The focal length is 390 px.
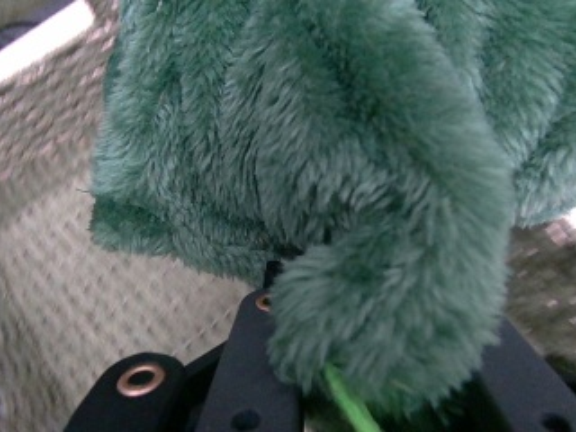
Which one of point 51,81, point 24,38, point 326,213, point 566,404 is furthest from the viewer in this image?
point 24,38

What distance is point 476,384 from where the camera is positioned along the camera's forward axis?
0.059 metres

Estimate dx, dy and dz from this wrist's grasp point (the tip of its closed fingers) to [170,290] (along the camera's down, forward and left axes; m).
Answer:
(0.043, 0.155, 0.095)

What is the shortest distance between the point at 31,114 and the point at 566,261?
0.335 m

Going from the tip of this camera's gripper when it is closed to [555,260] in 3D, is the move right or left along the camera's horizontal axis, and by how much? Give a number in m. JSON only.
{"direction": "right", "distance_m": 0.095}

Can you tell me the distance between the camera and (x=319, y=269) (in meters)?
0.069

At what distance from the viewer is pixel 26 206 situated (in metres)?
0.302

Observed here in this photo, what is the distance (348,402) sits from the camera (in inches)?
2.47

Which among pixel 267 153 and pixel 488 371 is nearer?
pixel 488 371

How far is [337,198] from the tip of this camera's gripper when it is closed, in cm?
4.1

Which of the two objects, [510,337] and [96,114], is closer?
[510,337]

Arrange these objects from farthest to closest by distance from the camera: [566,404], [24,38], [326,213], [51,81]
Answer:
[24,38] > [51,81] > [326,213] > [566,404]

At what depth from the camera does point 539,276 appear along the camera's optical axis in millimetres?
174

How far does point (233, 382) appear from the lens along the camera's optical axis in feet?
0.204

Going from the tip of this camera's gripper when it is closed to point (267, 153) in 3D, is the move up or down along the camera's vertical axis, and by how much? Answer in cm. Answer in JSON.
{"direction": "up", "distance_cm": 2.0}

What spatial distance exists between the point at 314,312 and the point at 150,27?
73mm

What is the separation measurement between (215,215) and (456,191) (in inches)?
2.27

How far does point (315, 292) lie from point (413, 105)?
36mm

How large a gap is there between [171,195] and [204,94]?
1.03 inches

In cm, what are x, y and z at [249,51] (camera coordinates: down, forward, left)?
(-3.5, 8.2, 0.8)

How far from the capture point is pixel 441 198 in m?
0.062

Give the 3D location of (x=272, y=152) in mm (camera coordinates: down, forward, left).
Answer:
(-13, 81, 3)

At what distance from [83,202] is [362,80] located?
0.921 ft

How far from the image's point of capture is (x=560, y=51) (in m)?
0.075

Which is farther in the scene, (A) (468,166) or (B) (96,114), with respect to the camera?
(B) (96,114)

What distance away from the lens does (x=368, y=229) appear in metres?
0.068

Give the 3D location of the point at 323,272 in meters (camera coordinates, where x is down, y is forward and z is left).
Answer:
(0.010, 0.069, -0.006)
